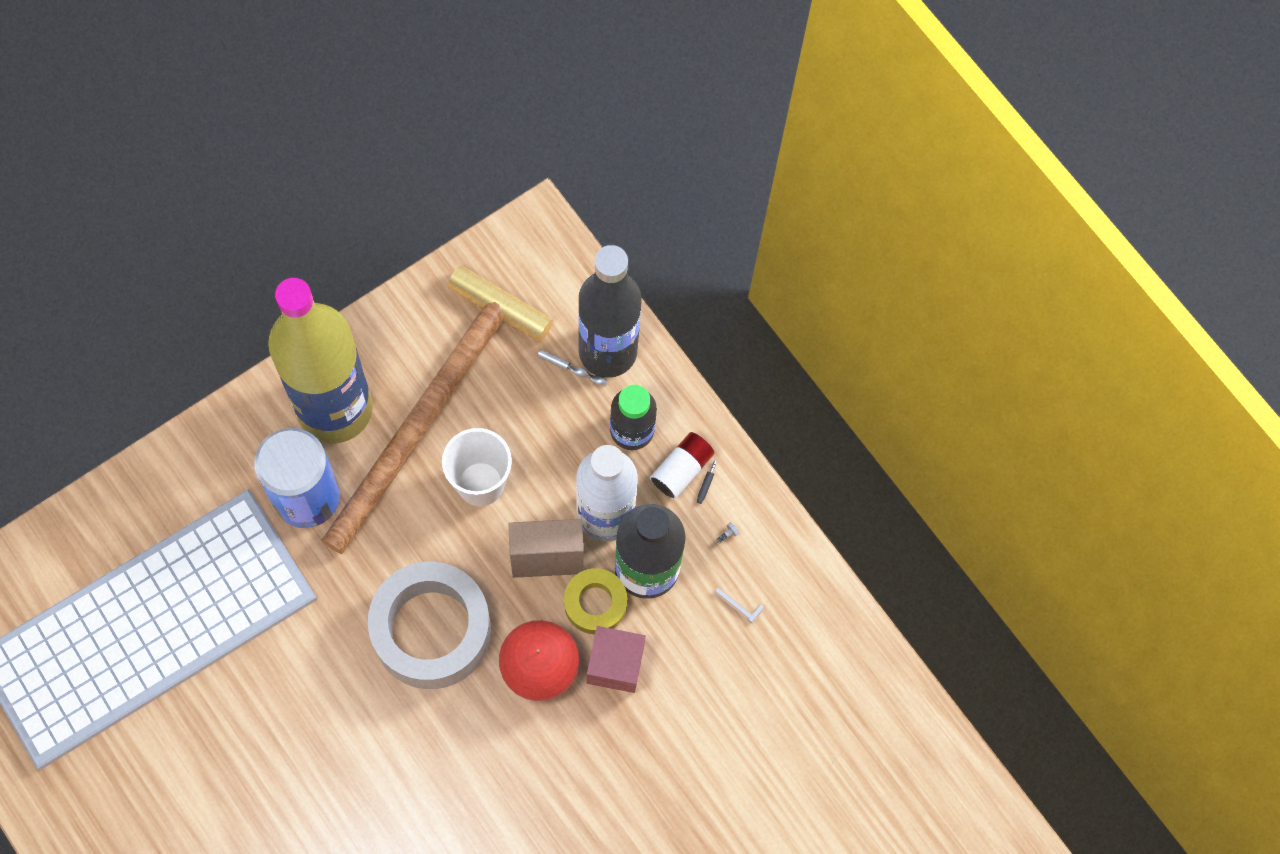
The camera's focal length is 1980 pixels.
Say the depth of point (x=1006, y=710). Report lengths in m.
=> 2.78
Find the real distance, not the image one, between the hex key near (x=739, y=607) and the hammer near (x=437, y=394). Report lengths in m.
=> 0.36
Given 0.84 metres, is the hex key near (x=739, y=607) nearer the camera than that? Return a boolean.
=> False
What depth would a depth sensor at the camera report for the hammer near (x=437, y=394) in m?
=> 1.96
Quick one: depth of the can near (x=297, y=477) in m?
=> 1.83
